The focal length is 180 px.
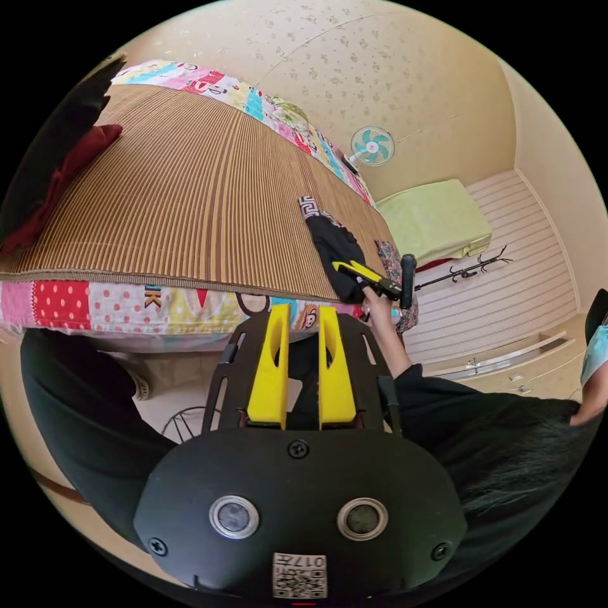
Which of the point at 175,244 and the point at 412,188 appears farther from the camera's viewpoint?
the point at 412,188

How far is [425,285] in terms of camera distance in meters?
2.054

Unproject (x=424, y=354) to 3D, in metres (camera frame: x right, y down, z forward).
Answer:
(1.649, 0.624, 2.139)

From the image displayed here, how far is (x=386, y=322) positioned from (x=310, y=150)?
1.027 meters

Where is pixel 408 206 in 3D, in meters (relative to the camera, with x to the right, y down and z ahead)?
(1.277, -1.307, 1.813)

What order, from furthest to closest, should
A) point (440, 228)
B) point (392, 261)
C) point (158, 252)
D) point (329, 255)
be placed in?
point (440, 228)
point (392, 261)
point (329, 255)
point (158, 252)

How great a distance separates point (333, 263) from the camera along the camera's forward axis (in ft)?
1.505

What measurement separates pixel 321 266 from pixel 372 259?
0.468 metres

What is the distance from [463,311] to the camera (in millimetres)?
1758

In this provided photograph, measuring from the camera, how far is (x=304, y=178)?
0.574 meters

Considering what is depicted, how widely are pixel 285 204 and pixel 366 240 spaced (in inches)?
20.90

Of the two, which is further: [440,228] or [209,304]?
[440,228]

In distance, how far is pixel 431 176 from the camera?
153.1 centimetres

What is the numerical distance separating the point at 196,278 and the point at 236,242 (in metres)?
0.107

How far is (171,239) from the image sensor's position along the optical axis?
204 millimetres

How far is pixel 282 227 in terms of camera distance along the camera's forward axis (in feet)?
1.286

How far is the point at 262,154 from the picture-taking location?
43.9 centimetres

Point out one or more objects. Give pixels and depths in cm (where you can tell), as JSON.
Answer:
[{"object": "colourful quilt", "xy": [126, 301]}, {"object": "black long sleeve", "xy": [330, 241], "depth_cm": 46.3}]
